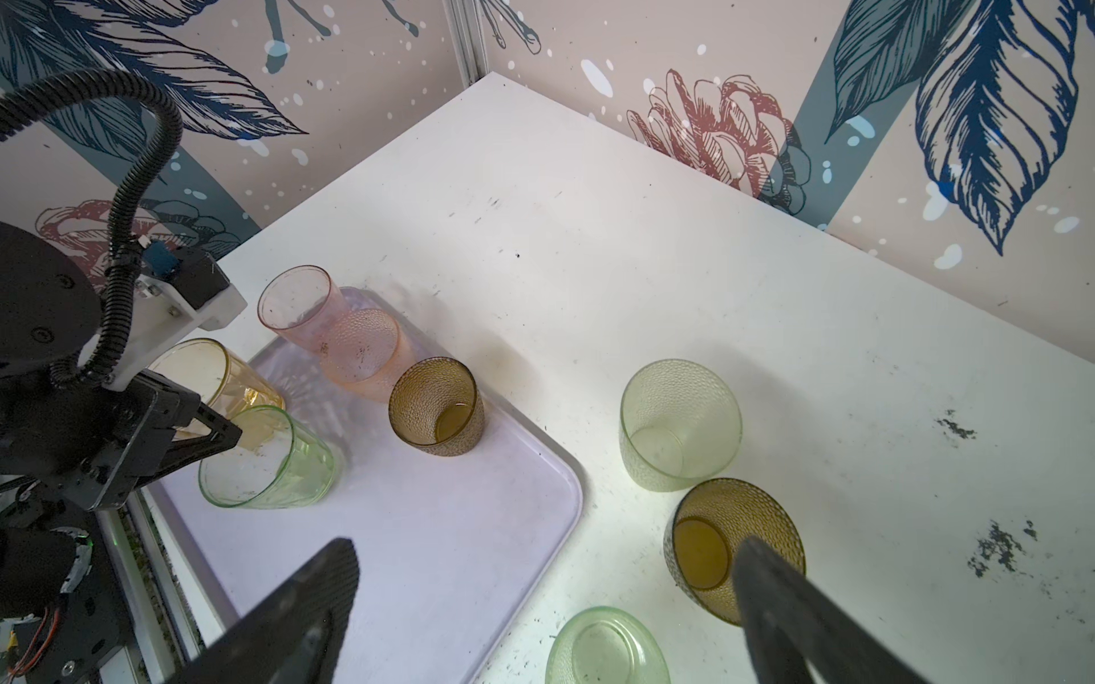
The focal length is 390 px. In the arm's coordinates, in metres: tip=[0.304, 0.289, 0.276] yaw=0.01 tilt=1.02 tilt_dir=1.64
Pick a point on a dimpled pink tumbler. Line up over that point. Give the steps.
Dimpled pink tumbler: pixel (366, 349)
Spot straight below the gripper: (574, 578)
Offset right in the image ≈ -0.204 m
Offset up in the image ≈ 0.193 m
Image right, in the arm's axes = (cos(yaw), sin(yaw)) = (cos(0.01), sin(0.01)) = (1.000, 0.010)
Image up, in the arm's axes = (-sin(yaw), cos(yaw)) = (-0.010, 1.000)
Move = offset right × image right + offset up × image up = -0.204 × (1.000, 0.010) + 0.193 × (-0.010, 1.000) = (-0.206, 0.191) m
Goal = tip + move = (0.304, 0.289) + (-0.206, 0.191) = (0.098, 0.480) m
Length of the move = √((-0.206)² + 0.191²) = 0.281 m
Lined up before moving (within 0.02 m)? 0.281 ≥ 0.02, so no
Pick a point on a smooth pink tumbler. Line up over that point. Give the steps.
Smooth pink tumbler: pixel (297, 302)
Spot straight below the gripper: (574, 578)
Offset right in the image ≈ -0.293 m
Offset up in the image ≈ 0.248 m
Image right, in the arm's axes = (cos(yaw), sin(yaw)) = (cos(0.01), sin(0.01)) = (1.000, 0.010)
Image up, in the arm's axes = (-sin(yaw), cos(yaw)) = (-0.010, 1.000)
Move = offset right × image right + offset up × image up = -0.293 × (1.000, 0.010) + 0.248 × (-0.010, 1.000) = (-0.295, 0.245) m
Goal = tip + move = (0.304, 0.289) + (-0.295, 0.245) = (0.009, 0.534) m
Length of the move = √((-0.295)² + 0.245²) = 0.383 m
Lined up before moving (within 0.02 m)? 0.383 ≥ 0.02, so no
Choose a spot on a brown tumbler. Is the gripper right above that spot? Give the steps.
Brown tumbler: pixel (435, 408)
Spot straight below the gripper: (574, 578)
Offset right in the image ≈ -0.130 m
Offset up in the image ≈ 0.136 m
Image right, in the arm's axes = (cos(yaw), sin(yaw)) = (cos(0.01), sin(0.01)) = (1.000, 0.010)
Image up, in the arm's axes = (-sin(yaw), cos(yaw)) = (-0.010, 1.000)
Move = offset right × image right + offset up × image up = -0.130 × (1.000, 0.010) + 0.136 × (-0.010, 1.000) = (-0.131, 0.135) m
Goal = tip + move = (0.304, 0.289) + (-0.131, 0.135) = (0.173, 0.424) m
Length of the move = √((-0.131)² + 0.135²) = 0.188 m
Lined up (within 0.02 m)? 0.188 ≥ 0.02, so no
